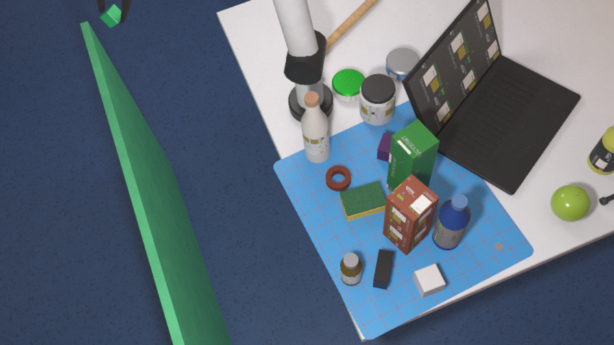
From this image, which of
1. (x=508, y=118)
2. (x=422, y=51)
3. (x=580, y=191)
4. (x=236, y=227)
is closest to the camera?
(x=580, y=191)

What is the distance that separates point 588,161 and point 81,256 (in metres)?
1.630

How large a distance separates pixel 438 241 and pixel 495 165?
0.244 metres

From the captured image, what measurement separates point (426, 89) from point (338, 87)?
236mm

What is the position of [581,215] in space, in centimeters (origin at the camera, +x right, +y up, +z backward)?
(57.9, -9.2, -125.2)

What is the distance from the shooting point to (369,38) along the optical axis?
1.577 m

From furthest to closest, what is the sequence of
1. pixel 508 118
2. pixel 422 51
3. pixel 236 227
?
1. pixel 236 227
2. pixel 422 51
3. pixel 508 118

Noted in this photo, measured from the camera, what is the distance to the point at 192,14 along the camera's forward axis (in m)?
2.552

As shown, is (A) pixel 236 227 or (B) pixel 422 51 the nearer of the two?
(B) pixel 422 51

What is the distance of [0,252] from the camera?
2099 mm

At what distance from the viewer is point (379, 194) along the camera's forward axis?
1.327 m

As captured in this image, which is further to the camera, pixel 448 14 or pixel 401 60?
pixel 448 14

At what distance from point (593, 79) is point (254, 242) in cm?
116.0

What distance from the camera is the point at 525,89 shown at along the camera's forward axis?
1.453 meters

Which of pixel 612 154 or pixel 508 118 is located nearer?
pixel 612 154

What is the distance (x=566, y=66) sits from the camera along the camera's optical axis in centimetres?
149.2

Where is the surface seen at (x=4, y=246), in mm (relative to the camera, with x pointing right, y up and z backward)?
(-1075, -262, -2110)

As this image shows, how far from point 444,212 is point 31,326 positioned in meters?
1.490

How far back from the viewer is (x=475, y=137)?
1.402 metres

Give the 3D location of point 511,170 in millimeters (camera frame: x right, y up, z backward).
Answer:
(467, 4, -1356)

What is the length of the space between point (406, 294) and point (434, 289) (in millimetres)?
64

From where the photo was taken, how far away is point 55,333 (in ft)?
6.398

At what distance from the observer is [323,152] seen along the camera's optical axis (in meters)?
1.378
